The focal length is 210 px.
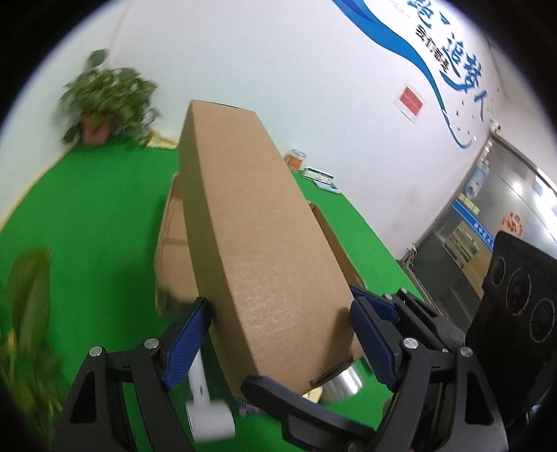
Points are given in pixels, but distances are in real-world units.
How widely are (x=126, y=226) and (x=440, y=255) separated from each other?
283.3 centimetres

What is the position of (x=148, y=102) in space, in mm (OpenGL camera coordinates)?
(-558, 583, -650)

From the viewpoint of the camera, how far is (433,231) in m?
2.15

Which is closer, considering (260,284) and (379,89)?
(260,284)

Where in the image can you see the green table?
(87, 226)

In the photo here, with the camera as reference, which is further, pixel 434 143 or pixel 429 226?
pixel 429 226

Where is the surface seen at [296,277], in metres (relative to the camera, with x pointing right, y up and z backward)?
(0.009, -0.021, -0.117)

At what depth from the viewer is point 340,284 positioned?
0.418ft

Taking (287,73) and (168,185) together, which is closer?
(168,185)

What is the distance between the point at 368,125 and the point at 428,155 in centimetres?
74.1

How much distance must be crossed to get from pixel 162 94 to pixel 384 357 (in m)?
1.09

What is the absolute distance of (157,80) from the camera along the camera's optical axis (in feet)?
2.08

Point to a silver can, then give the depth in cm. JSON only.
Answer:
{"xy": [342, 381], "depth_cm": 27.2}

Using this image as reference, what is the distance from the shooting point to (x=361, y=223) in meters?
0.96

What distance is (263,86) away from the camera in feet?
2.64

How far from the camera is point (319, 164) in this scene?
1.18 metres

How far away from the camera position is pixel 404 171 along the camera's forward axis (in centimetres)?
140.1

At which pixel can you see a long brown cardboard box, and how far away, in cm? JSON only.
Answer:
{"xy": [250, 226], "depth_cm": 12.4}

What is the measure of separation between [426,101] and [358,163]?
2.460 feet

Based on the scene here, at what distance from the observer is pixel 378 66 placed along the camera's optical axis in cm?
80.1
